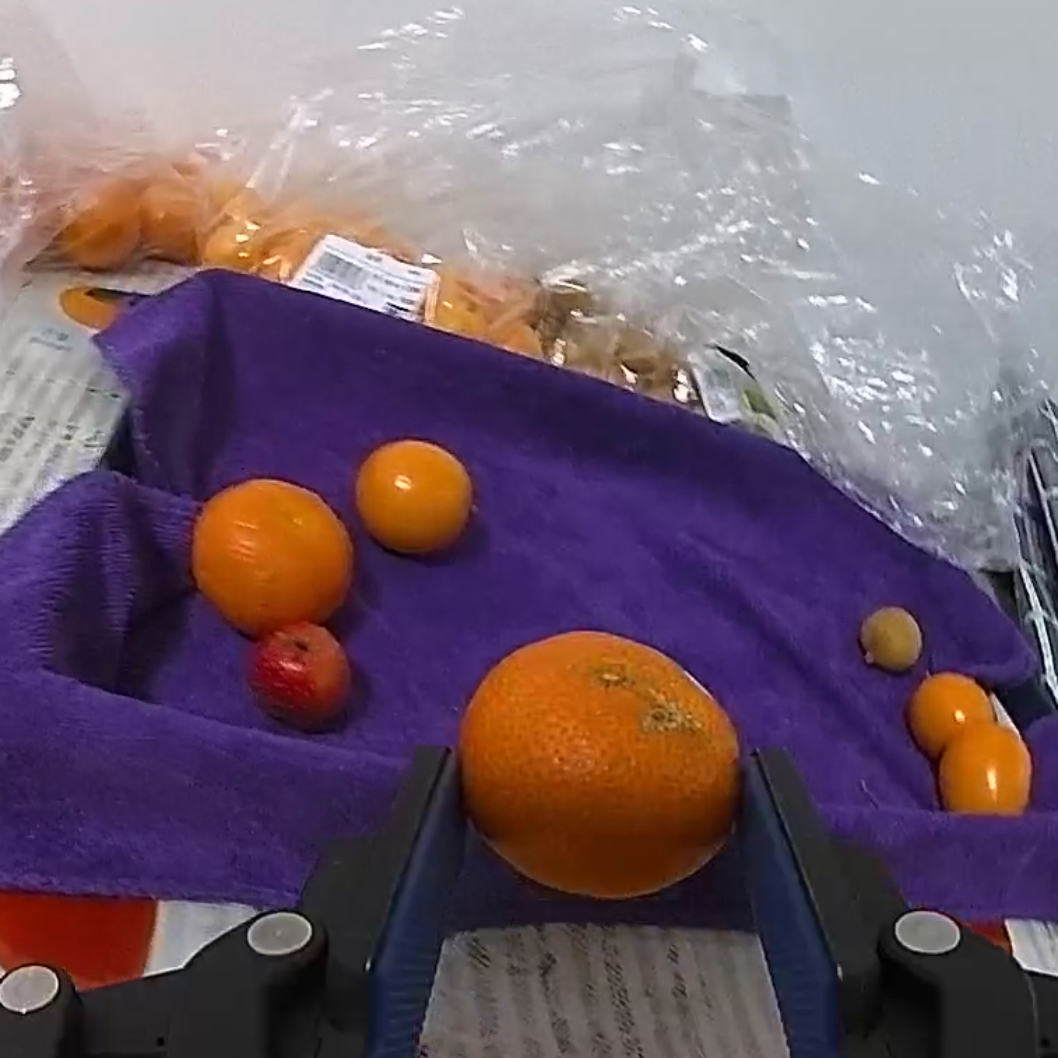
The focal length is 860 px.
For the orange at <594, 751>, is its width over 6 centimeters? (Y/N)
N

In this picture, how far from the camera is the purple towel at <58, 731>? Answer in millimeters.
The purple towel at <58, 731> is at a depth of 125 millimeters.

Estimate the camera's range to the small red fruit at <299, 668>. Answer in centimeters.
Measured from the camera, the small red fruit at <299, 668> is 18.0 centimeters away.

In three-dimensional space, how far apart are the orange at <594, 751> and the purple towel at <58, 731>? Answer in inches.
The distance separating the orange at <594, 751> and the purple towel at <58, 731> is roughly 3.7 inches.

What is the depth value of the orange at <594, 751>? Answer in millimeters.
The depth of the orange at <594, 751> is 105 millimeters.

